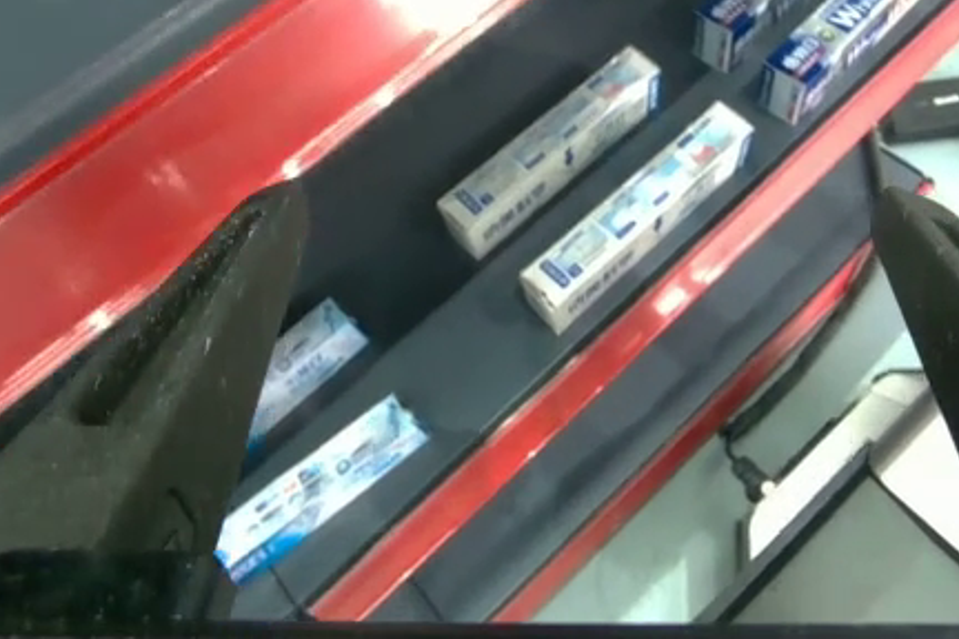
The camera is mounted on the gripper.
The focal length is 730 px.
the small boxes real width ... 5.2 centimeters.
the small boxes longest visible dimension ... 23.4 centimeters.
